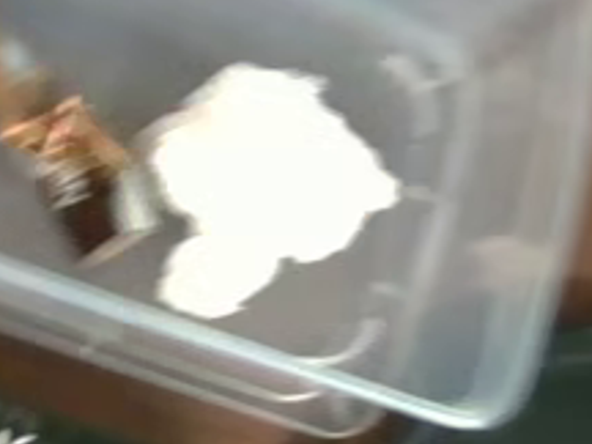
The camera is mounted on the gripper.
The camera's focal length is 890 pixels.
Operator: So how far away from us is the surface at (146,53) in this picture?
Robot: 382mm
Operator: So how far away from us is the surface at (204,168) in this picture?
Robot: 336mm
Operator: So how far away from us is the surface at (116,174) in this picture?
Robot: 327mm
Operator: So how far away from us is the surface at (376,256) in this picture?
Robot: 390mm
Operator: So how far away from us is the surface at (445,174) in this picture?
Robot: 401mm
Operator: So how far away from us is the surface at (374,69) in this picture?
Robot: 411mm
